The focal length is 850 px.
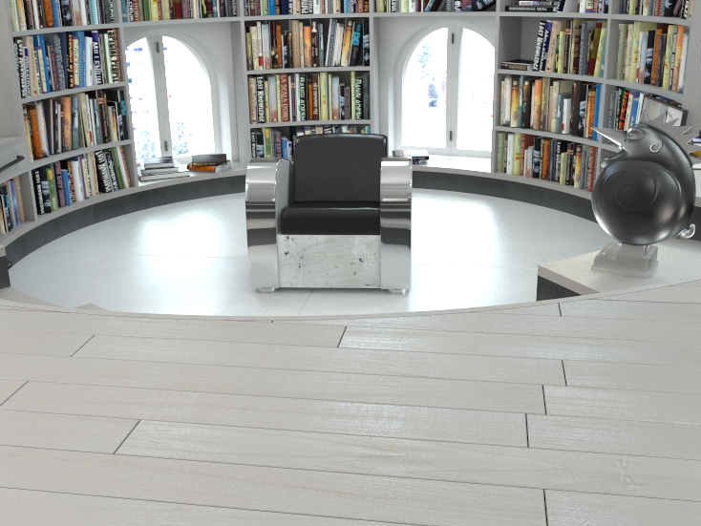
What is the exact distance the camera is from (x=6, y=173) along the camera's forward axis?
15.5 ft

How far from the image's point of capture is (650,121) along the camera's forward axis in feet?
9.31

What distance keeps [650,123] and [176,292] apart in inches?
98.9

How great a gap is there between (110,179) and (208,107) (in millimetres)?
10132

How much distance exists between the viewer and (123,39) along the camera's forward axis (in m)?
5.57

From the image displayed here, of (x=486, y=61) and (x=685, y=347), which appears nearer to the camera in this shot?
(x=685, y=347)

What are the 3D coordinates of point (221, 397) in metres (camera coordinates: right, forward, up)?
(-0.27, 1.77, -0.28)

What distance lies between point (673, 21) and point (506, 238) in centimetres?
151

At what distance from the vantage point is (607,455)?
1.54 metres

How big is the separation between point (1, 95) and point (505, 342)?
3.90m

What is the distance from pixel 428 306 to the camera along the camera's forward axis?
412 centimetres

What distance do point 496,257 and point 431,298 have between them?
762mm

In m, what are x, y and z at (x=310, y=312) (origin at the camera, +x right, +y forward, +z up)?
(-0.19, 4.07, -0.24)

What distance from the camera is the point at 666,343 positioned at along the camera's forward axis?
2001 millimetres

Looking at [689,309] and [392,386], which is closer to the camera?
[392,386]

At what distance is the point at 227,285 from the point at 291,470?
300 cm

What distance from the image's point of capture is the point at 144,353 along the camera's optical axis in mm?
1989

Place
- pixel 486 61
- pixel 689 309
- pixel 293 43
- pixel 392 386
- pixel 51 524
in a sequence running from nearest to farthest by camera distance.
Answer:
pixel 51 524 → pixel 392 386 → pixel 689 309 → pixel 293 43 → pixel 486 61

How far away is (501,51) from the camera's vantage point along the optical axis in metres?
5.84

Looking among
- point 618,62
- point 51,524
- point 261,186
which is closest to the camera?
point 51,524

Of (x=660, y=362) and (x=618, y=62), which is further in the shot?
(x=618, y=62)

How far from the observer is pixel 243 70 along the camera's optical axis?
20.1ft

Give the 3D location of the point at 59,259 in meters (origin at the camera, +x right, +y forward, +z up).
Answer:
(-1.71, 4.93, 0.02)
